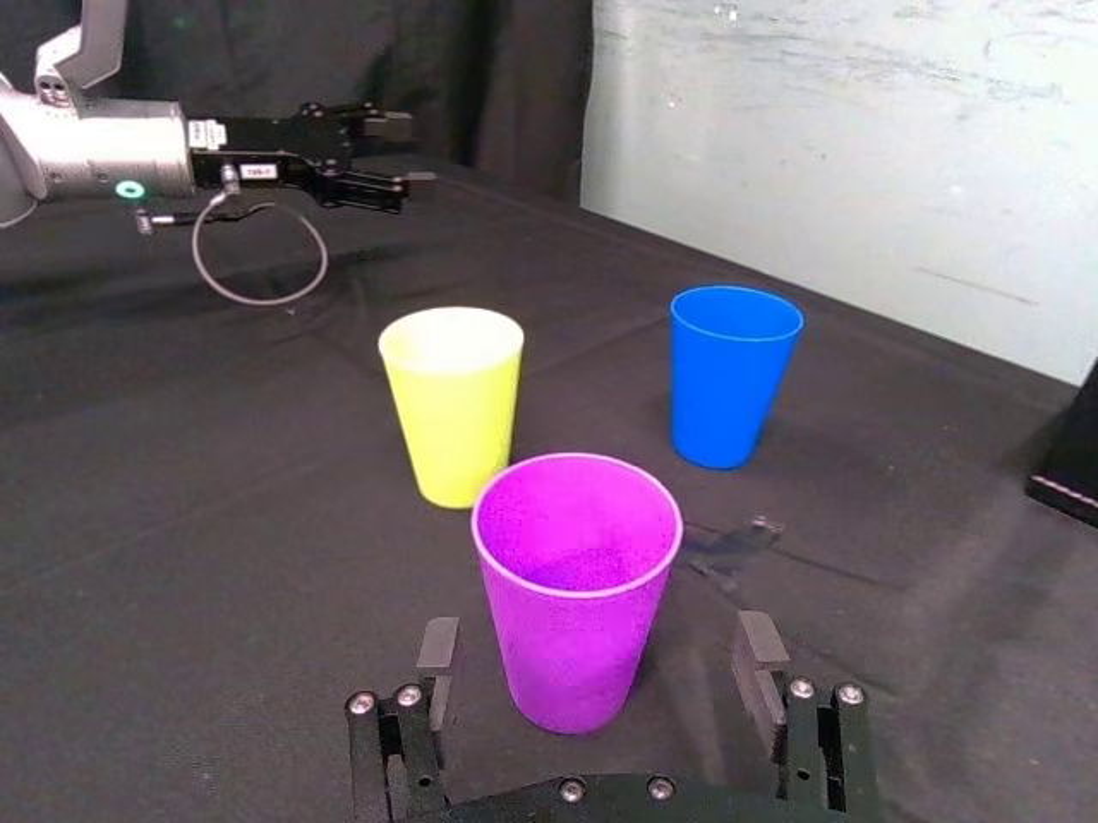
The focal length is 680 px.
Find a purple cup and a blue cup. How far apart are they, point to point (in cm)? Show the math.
Purple cup: at (577, 532), depth ≈ 24.5 cm
Blue cup: at (714, 410), depth ≈ 33.4 cm
Gap in the image plane ≈ 8.4 cm
Depth gap = 33.4 − 24.5 = 8.9 cm
Total distance = √(gap in the image plane² + depth gap²) = √(8.4² + 8.9²) = 12.2 cm
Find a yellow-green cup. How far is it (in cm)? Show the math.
Position in the image: (464, 444)
Edges: (401, 421), (517, 389)
Span in pixels = √((517 − 401)² + (421 − 389)²) = 120 px
Actual span ≈ 5.3 cm
Distance from the camera = focal length × actual span ÷ span in pixels = 680 × 5.3 ÷ 120 = 30.0 cm
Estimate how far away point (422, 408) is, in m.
0.29
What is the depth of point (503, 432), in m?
0.31
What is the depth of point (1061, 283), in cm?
63.6
